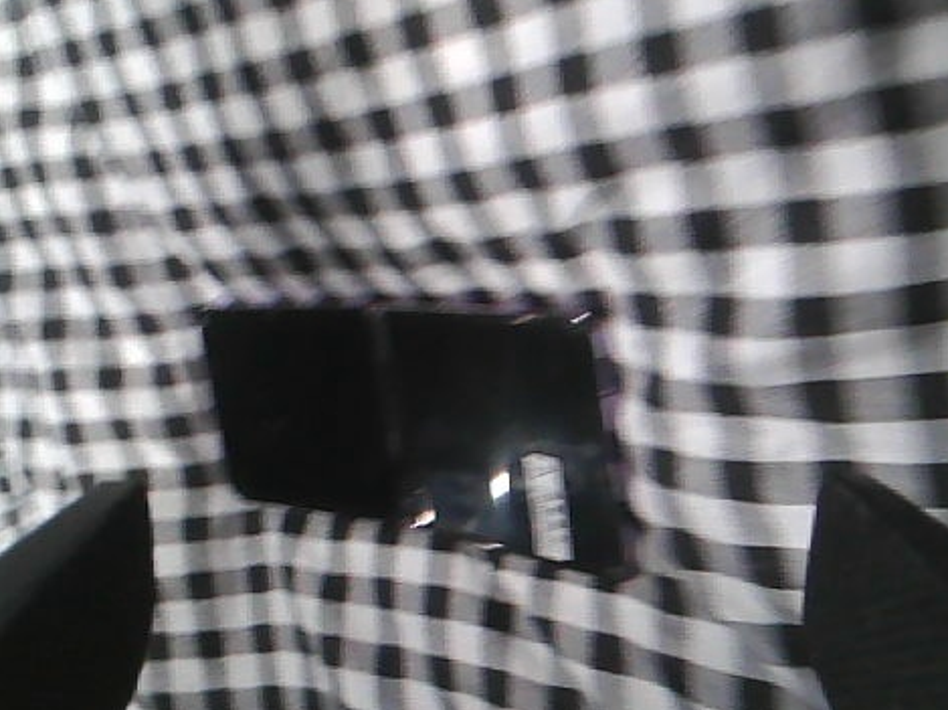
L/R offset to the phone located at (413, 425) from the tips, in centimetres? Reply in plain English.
Should be 2.1 cm left.
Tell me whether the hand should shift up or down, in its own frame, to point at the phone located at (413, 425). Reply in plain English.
Shift down.
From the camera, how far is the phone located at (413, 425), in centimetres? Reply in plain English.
Maybe 30.8 cm.
